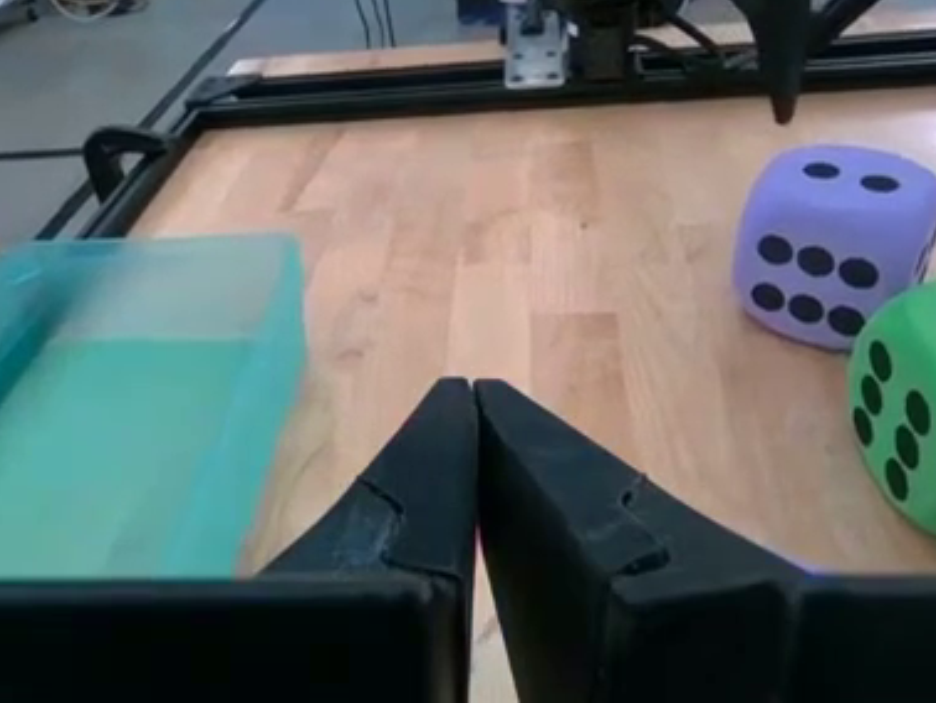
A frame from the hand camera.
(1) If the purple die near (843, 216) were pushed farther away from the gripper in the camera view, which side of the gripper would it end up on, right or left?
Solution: right
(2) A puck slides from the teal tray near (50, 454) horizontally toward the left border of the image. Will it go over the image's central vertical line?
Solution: no
